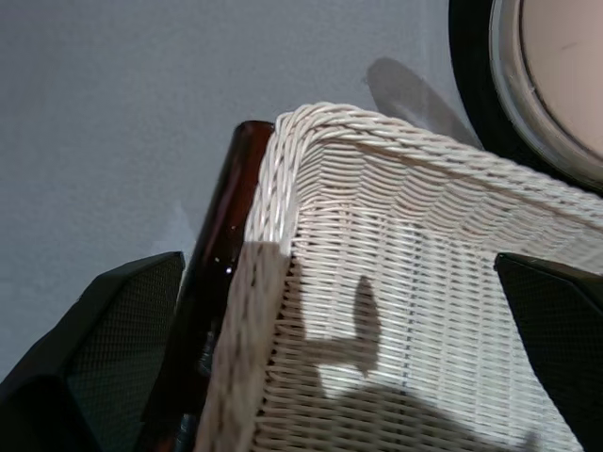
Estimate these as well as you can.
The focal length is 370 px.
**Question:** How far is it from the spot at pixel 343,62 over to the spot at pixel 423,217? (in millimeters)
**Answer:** roughly 536mm

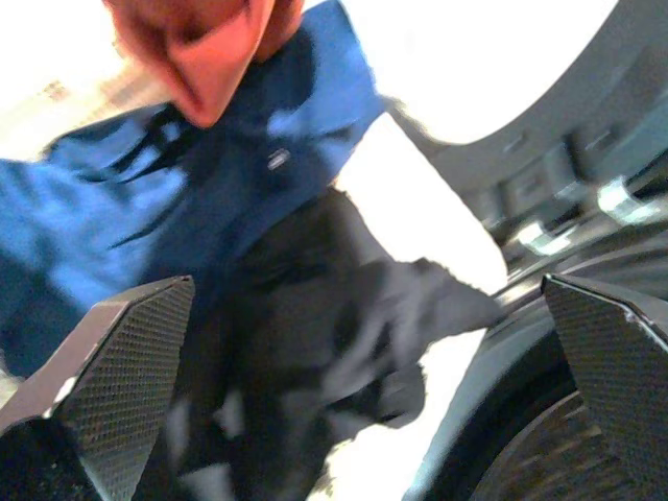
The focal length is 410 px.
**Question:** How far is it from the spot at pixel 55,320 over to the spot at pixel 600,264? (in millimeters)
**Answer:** roughly 321mm

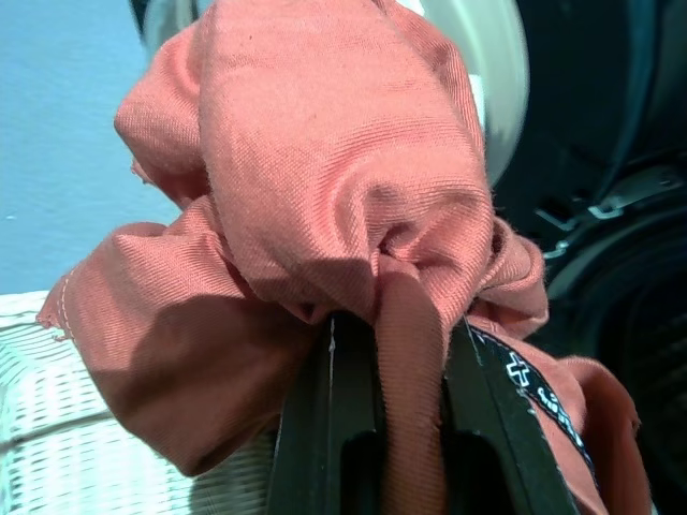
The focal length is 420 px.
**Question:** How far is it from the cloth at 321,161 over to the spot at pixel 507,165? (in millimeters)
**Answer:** roughly 227mm

